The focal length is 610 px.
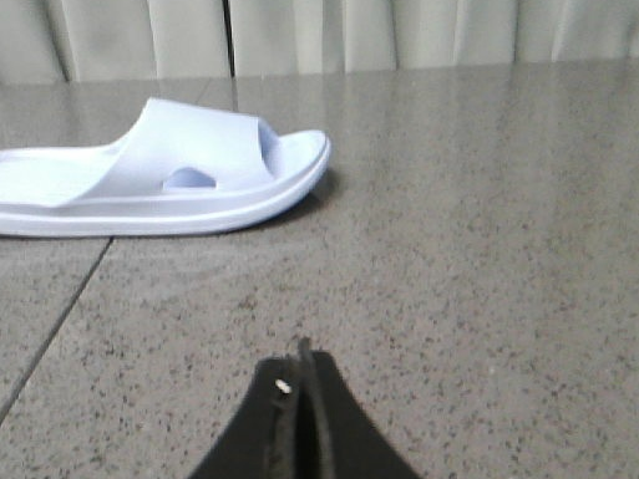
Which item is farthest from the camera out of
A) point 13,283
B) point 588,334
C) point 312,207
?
point 312,207

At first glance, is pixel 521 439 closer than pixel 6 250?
Yes

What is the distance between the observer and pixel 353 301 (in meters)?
0.290

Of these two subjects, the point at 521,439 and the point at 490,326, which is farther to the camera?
the point at 490,326

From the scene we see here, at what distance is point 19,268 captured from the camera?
32.7 cm

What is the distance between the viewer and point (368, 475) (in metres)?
0.075

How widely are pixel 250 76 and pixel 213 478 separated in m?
0.685

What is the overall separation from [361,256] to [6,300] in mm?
181

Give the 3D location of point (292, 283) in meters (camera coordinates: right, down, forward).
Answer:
(-0.014, 0.022, 0.306)

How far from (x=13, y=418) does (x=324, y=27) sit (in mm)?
576

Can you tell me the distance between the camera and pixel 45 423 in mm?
223

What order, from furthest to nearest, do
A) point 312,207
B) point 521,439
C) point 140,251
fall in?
point 312,207, point 140,251, point 521,439

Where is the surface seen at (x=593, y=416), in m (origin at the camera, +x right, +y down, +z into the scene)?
(0.096, 0.062, 0.224)

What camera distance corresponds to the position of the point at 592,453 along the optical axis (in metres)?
0.209

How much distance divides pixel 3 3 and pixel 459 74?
1.693ft

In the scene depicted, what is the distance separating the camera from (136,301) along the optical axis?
0.294 metres

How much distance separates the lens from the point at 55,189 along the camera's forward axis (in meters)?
0.362

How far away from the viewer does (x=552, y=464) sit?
205 mm

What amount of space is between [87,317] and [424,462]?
0.166 metres

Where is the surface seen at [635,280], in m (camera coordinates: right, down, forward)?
(0.149, 0.019, 0.301)

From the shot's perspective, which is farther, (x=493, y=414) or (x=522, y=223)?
(x=522, y=223)

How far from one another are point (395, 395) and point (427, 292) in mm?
73

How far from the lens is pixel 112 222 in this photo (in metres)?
0.350
